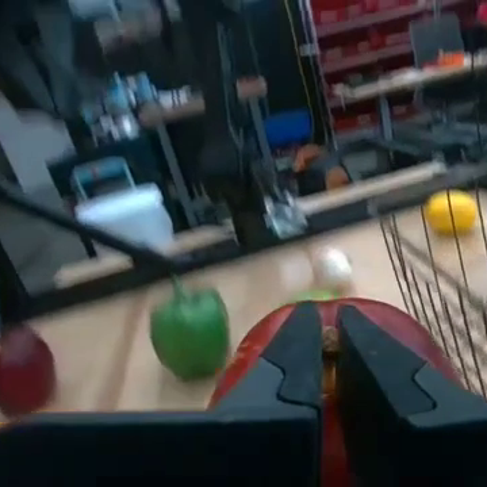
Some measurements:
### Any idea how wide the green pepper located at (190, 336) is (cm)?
7.0 centimetres

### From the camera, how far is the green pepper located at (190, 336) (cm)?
39.3 centimetres

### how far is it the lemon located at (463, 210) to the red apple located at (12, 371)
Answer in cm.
52.9 centimetres

